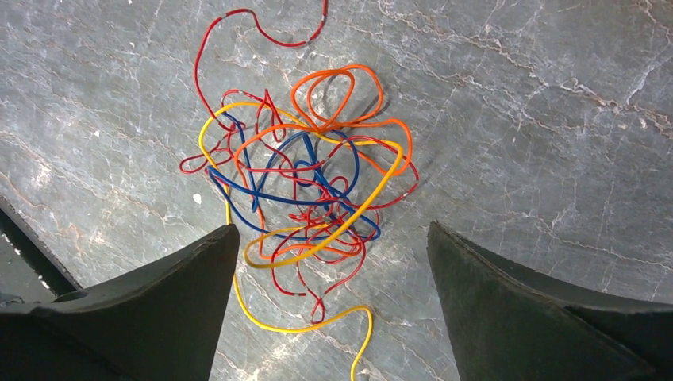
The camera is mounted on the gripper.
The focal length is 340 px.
In this picture, how far from the camera is the point at [547, 187]?
Options: 16.6 cm | 118.9 cm | 32.0 cm | 61.7 cm
-> 16.6 cm
Which is at a greater distance from the camera, the point at [513, 271] or the point at [262, 362]?
Options: the point at [262, 362] | the point at [513, 271]
-> the point at [262, 362]
Report the point-to-point distance between the point at [440, 350] and the point at [201, 244].
Options: 8.1 cm | 4.3 cm | 15.3 cm | 29.0 cm
-> 15.3 cm
Pick the farther one: the point at [201, 244] or the point at [440, 350].
Options: the point at [201, 244] | the point at [440, 350]
-> the point at [440, 350]
Tell me how far into the scene the point at [335, 46] sits, measured from the camera.
Options: 28.0 cm | 18.7 cm
-> 18.7 cm
How far is the point at [262, 362] located from the point at [335, 46]?
Options: 21.5 cm | 15.2 cm | 30.3 cm | 10.8 cm
-> 21.5 cm
